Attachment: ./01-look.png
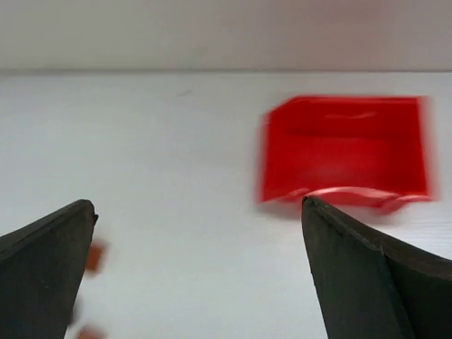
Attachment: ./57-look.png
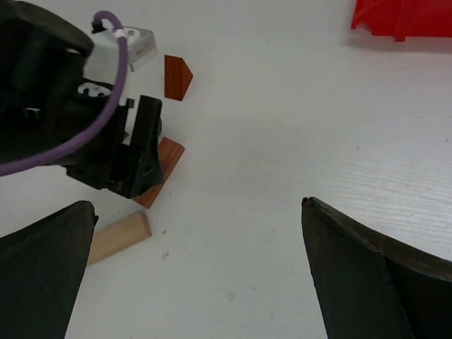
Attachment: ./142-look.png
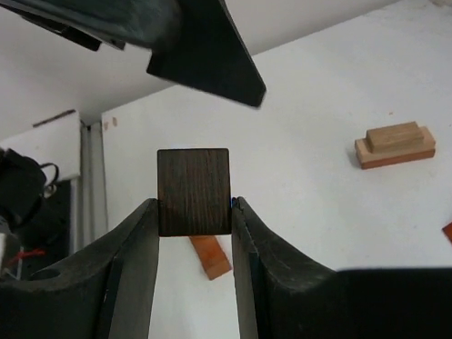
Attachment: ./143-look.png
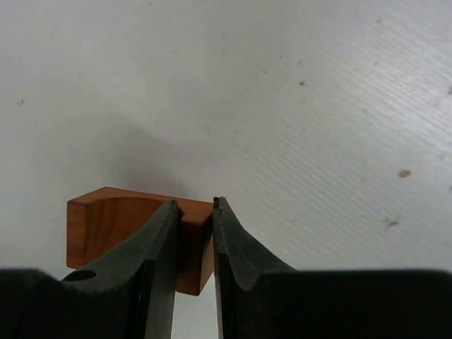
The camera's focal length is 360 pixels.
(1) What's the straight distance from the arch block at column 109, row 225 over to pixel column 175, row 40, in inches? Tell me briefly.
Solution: It's about 4.1 in.
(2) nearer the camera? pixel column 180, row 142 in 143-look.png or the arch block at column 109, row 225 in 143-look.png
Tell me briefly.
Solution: The arch block at column 109, row 225 in 143-look.png is closer.
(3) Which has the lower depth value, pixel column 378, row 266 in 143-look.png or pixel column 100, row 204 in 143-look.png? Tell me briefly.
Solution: Pixel column 100, row 204 in 143-look.png is closer to the camera.
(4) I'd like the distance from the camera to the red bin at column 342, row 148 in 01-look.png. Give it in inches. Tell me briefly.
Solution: Its depth is about 18.6 in.
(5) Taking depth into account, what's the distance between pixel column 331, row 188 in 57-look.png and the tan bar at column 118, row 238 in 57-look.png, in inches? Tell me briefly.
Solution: Around 10.0 in.
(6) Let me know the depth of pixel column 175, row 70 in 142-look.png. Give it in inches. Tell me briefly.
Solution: Looks like 8.2 in.
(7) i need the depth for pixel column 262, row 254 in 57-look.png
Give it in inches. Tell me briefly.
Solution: That's 15.4 in.
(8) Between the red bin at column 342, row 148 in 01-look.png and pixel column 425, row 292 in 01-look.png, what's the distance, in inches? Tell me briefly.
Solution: I'd say 16.7 in.
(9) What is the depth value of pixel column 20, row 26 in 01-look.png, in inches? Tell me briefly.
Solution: That's 20.5 in.
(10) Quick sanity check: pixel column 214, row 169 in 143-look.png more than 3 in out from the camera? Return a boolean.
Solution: True
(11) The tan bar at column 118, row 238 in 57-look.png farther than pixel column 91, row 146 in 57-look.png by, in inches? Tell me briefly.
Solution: Just about 4.7 in.
